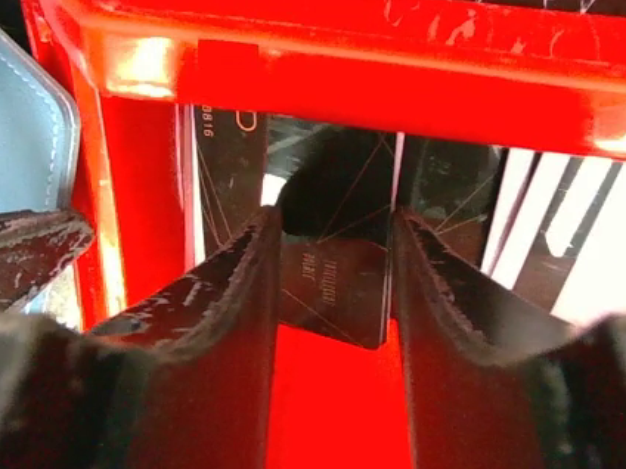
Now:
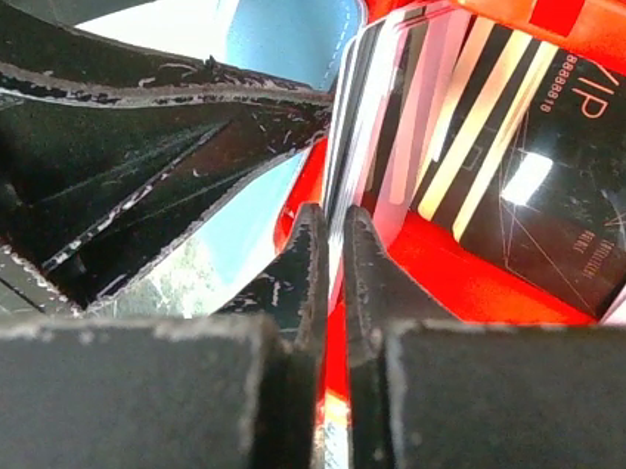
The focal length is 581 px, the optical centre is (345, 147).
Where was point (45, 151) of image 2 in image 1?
out of view
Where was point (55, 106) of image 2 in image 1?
out of view
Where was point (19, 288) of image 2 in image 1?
out of view
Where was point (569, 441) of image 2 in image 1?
on the gripper
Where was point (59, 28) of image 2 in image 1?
out of view
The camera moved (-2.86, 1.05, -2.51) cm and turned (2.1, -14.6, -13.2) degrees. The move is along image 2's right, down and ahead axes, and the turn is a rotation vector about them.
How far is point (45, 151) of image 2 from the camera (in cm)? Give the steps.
Match in image 1: out of view, so can't triangulate
Depth by eye ≈ 11.0 cm
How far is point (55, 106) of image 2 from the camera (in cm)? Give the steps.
Match in image 1: out of view, so can't triangulate
Depth by eye ≈ 10.4 cm
